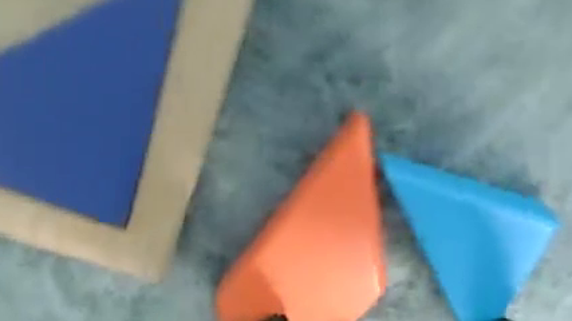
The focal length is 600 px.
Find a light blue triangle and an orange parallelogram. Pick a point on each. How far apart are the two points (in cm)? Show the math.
Light blue triangle: pixel (473, 234), depth: about 10.9 cm
Orange parallelogram: pixel (311, 257), depth: about 11.3 cm
Offset in the image plane: about 3.0 cm
Depth offset = 11.3 - 10.9 = 0.4 cm
Distance = sqrt(offset in the image plane^2 + depth offset^2) = sqrt(3.0^2 + 0.4^2) = 3.0 cm
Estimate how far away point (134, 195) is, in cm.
10.8
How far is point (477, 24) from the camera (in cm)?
10.0
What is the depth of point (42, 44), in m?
0.095
